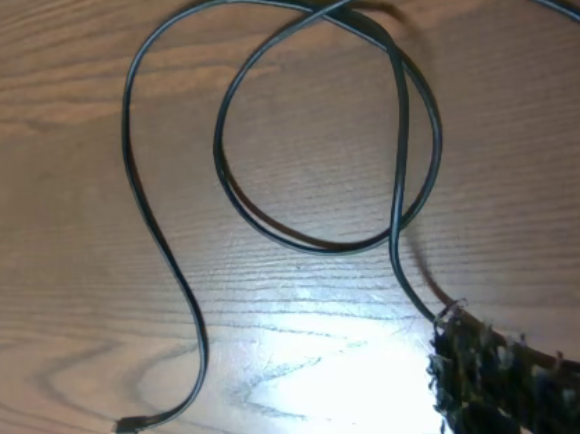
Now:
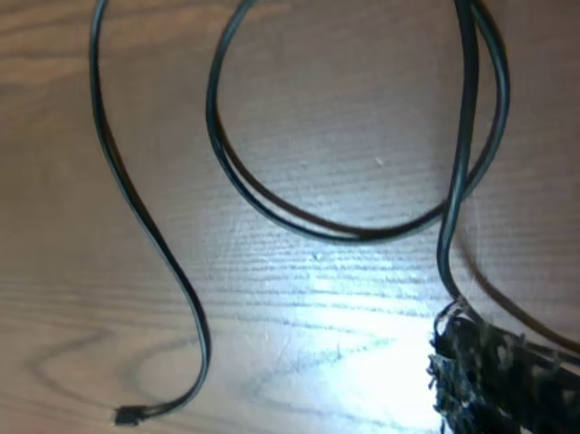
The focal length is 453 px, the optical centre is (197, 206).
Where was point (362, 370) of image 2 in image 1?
[339, 372]
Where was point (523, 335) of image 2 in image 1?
hidden
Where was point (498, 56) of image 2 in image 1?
[432, 107]
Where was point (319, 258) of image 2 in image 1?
[302, 269]
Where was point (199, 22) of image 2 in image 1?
[211, 78]
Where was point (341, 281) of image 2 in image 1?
[320, 289]
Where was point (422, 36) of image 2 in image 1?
[377, 92]
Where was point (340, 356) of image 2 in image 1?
[319, 359]
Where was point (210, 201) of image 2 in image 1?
[213, 220]
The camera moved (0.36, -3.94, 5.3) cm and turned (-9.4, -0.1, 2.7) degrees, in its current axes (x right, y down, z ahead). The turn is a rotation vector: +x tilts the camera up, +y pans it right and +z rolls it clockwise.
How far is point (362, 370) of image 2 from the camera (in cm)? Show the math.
Match in image 1: (339, 372)
Lens distortion: small
Corrected for the turn = (339, 372) rotated by (9.4, 0.1, -2.7) degrees = (339, 285)
Disparity in y = 285 - 370 = -85 px
Pixels from centre = 285 - 206 = 79 px
Depth = (focal length * move down - pixels from centre * move ahead) / disparity = (453 * (-3.94) - 79 * 5.3) / (-85) = (-1784.82 - 418.7) / (-85) = -2203.52 / (-85) = 25.9 cm
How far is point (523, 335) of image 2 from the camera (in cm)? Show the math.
Match in image 1: hidden, so can't triangulate
Estimated depth ≈ 22.1 cm
